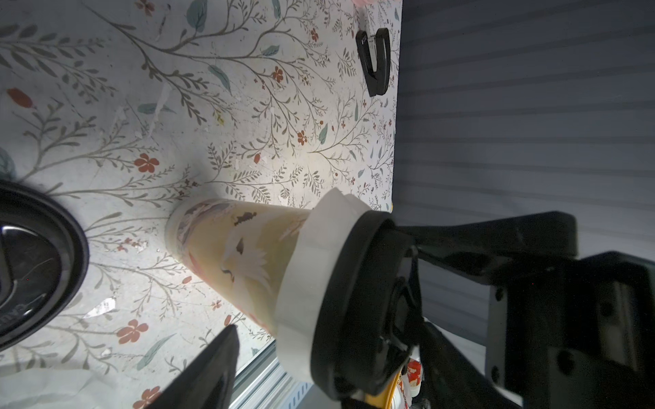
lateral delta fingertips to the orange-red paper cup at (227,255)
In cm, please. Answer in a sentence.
The sideways correction needed to align the end effector with the orange-red paper cup at (227,255) is 5.4 cm left.
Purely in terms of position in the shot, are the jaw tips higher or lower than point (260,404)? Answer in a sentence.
In the shot, the jaw tips appear higher than point (260,404).
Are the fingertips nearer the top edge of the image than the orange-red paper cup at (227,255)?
No.
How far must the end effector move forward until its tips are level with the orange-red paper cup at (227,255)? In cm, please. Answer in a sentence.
To be level with the orange-red paper cup at (227,255), the gripper must still advance 3.8 cm.
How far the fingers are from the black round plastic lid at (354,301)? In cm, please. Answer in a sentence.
The distance separating the black round plastic lid at (354,301) from the fingertips is 2.8 cm.
